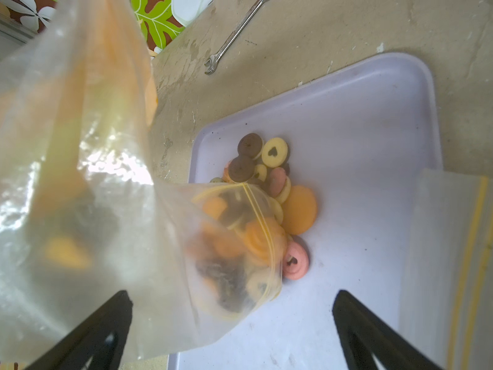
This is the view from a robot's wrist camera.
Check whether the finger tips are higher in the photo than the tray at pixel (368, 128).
no
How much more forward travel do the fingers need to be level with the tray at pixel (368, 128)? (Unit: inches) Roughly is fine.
4 in
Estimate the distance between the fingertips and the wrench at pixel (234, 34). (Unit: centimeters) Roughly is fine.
35 cm
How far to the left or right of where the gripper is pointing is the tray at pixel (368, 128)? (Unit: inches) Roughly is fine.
4 in to the right
